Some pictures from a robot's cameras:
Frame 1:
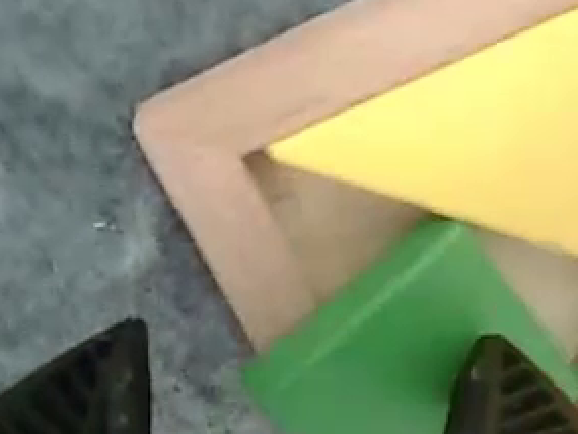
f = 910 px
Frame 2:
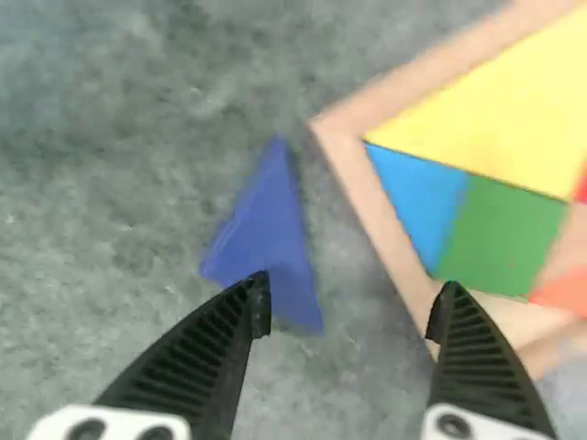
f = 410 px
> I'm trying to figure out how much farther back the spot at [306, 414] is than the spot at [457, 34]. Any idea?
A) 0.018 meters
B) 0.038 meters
B)
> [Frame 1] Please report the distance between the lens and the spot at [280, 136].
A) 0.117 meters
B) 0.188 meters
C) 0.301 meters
A)
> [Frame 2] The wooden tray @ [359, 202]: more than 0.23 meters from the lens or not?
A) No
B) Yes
A)
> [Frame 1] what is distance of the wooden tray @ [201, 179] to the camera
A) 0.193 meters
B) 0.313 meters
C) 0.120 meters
C)
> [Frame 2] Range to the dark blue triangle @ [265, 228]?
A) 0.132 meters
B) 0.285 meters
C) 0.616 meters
A)
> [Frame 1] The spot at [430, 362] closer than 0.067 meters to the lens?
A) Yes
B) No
B)
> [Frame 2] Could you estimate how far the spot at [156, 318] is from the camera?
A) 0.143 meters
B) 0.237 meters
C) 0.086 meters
A)
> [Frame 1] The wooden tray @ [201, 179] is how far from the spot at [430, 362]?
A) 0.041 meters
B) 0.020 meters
A)
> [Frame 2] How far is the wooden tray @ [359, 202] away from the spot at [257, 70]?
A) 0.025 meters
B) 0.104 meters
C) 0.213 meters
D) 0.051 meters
D)
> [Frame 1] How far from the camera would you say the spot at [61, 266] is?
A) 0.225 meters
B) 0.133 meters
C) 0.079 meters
B)
